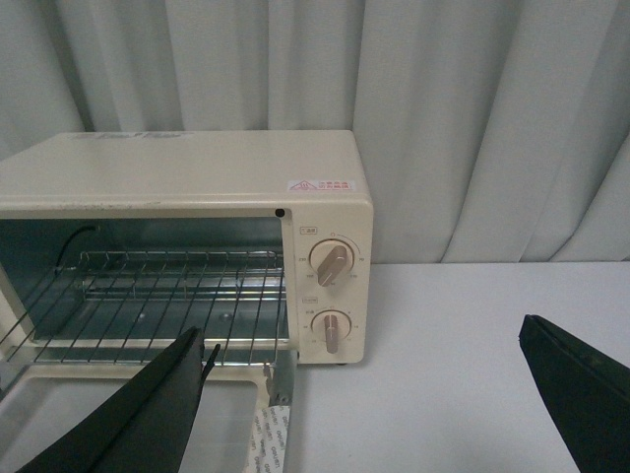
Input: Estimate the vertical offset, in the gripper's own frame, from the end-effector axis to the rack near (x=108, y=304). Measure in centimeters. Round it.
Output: Move the gripper 22cm down.
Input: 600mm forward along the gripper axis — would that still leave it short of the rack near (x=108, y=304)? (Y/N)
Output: N.
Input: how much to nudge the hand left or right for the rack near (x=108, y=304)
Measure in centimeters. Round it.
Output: Should be 25cm left.
